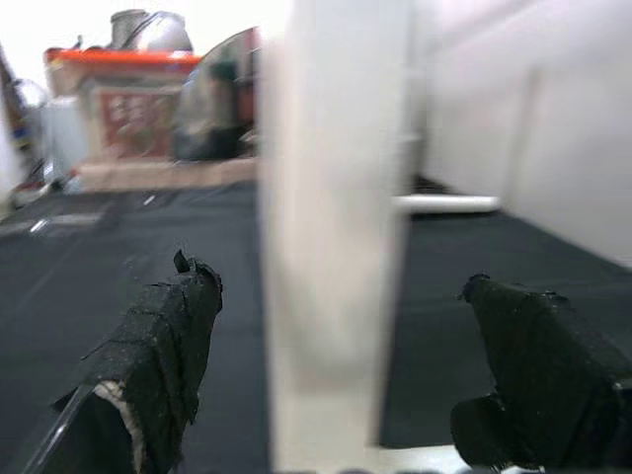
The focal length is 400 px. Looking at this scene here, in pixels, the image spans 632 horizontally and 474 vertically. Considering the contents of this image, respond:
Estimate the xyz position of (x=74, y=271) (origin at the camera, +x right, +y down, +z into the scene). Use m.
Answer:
(-0.288, 0.036, 0.468)

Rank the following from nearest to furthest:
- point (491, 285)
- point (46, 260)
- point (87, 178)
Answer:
point (491, 285), point (46, 260), point (87, 178)

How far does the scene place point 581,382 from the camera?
65 mm

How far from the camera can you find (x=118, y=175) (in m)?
1.063

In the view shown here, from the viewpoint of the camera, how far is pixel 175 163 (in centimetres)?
110.0

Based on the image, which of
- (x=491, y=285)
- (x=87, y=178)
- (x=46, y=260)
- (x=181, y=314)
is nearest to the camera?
(x=181, y=314)

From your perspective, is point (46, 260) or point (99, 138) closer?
point (46, 260)

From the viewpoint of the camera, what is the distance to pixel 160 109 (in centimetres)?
106.1

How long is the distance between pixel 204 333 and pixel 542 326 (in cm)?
7.0

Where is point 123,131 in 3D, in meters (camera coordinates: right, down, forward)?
(-0.521, -0.287, 1.058)

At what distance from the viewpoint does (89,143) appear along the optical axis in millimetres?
1079

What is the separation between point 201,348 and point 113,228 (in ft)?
1.955

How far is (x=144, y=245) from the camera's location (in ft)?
1.785

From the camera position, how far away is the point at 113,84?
101.4cm

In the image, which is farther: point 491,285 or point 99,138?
point 99,138

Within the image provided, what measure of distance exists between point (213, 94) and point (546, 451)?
3.862 ft

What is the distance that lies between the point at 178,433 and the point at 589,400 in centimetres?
7.1

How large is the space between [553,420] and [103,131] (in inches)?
47.38

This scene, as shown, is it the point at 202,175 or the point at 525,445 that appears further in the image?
the point at 202,175

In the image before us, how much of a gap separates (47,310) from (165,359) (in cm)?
40.3

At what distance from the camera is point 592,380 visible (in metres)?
0.063

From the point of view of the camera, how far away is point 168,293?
8.0 cm

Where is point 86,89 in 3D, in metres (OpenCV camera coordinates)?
(-0.597, -0.386, 1.016)
